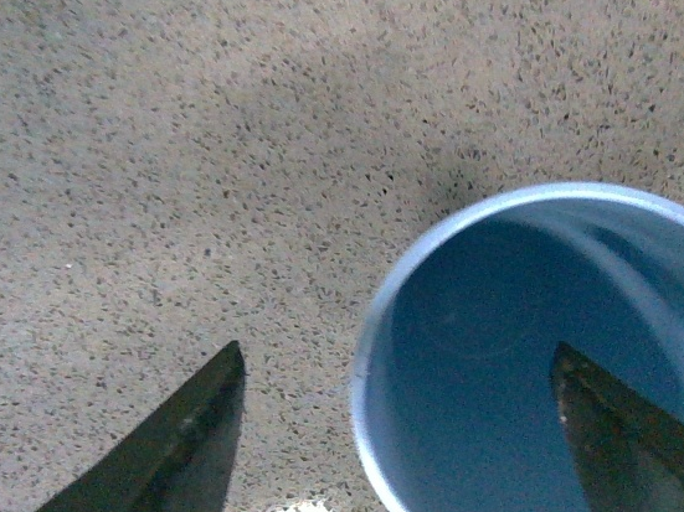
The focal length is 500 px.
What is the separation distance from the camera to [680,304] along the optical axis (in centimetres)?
11.6

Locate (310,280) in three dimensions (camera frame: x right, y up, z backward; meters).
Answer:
(-0.012, -0.010, -0.200)

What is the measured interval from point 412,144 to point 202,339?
0.12 m

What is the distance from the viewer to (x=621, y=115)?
0.19 metres

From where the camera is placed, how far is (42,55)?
20.7cm

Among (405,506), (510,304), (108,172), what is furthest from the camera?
(108,172)

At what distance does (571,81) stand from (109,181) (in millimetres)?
189

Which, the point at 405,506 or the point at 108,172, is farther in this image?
the point at 108,172

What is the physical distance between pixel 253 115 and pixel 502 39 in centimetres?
10.1

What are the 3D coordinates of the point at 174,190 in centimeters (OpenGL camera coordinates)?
(-6.9, 2.7, -20.4)

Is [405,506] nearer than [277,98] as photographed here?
Yes

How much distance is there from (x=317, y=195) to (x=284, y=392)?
8.1 cm

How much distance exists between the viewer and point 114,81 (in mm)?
204

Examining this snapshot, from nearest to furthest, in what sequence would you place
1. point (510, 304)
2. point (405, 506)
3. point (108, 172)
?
point (405, 506)
point (510, 304)
point (108, 172)

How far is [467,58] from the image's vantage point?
0.19m

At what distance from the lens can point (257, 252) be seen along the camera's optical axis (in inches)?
7.95

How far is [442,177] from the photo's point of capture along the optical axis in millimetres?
193

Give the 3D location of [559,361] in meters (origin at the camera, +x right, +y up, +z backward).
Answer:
(0.042, -0.020, -0.095)

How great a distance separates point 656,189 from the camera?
185mm

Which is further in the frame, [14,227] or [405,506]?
[14,227]

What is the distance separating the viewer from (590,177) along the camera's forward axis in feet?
0.61

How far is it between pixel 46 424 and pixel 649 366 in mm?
230

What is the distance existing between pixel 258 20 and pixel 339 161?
0.07 meters
